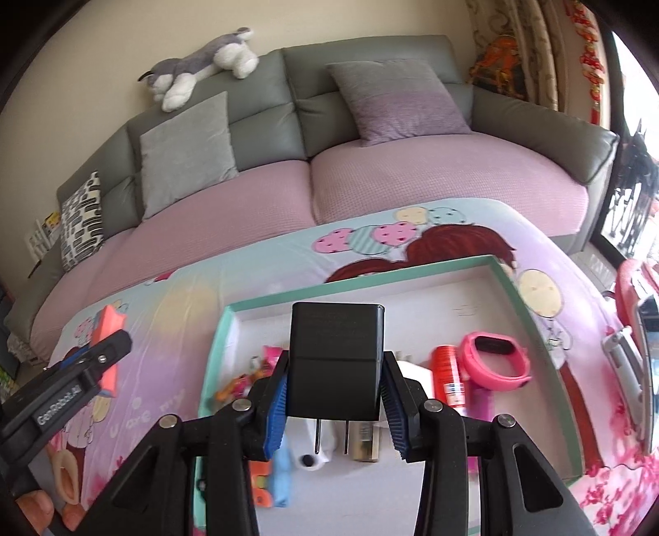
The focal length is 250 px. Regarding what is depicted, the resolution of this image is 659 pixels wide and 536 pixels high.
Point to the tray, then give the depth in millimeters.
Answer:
(362,280), 241 millimeters

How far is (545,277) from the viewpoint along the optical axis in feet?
0.70

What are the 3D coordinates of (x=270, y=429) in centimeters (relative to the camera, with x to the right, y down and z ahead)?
(-2.0, 4.4, 7.1)

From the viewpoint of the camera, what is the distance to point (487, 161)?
0.47 metres

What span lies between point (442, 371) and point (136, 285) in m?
0.55

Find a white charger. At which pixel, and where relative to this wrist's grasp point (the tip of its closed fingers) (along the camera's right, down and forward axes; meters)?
[416,371], offset (0.056, 0.019, 0.033)

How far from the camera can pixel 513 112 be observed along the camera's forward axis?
0.57m

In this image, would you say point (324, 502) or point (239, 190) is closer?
point (324, 502)

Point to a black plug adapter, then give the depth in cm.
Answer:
(335,359), 9.8 cm

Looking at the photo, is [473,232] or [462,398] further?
[473,232]

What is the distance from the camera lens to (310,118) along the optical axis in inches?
29.93

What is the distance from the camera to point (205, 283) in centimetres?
34.5

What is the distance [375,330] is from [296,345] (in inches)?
1.30

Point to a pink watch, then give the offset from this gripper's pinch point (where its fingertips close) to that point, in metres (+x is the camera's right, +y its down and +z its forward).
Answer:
(492, 356), offset (0.135, 0.020, 0.052)

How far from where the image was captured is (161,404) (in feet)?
0.71

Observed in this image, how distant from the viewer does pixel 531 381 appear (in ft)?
0.51

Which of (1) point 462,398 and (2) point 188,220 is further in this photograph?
(2) point 188,220

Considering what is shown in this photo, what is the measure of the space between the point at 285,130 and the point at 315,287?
80.0 cm

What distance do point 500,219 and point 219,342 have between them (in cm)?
39.9

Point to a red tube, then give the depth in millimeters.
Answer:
[448, 373], 166 millimeters

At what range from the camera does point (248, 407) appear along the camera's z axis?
7.6 cm

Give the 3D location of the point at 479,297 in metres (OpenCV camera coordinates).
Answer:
(0.145, 0.006, 0.224)
